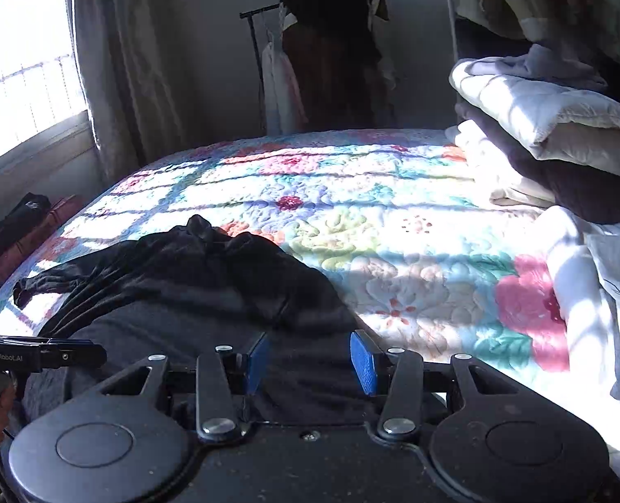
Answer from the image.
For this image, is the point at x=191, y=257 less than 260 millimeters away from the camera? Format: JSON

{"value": false}

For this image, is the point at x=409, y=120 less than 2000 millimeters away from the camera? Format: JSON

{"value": true}

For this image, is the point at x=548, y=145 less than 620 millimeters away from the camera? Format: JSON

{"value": true}

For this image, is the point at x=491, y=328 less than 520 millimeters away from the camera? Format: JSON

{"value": true}

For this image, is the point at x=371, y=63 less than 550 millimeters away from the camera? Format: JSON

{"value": false}

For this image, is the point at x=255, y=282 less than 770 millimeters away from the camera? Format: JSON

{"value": true}

